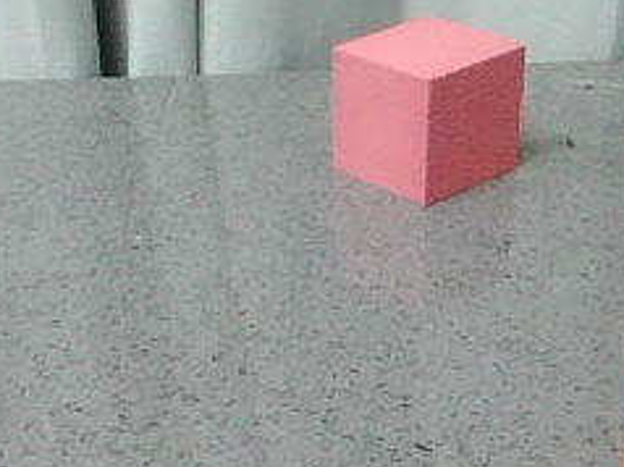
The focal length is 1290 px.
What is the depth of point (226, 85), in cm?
71.8
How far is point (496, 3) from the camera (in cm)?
72.7
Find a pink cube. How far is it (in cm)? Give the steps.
Position in the image: (426, 87)
Endpoints: (334, 111), (520, 111)
Apparent span = 520 - 334 = 186 px
Physical span ≈ 8.4 cm
Distance = focal length * physical span / apparent span = 1290 * 8.4 / 186 = 58.3 cm
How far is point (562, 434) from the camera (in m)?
0.43
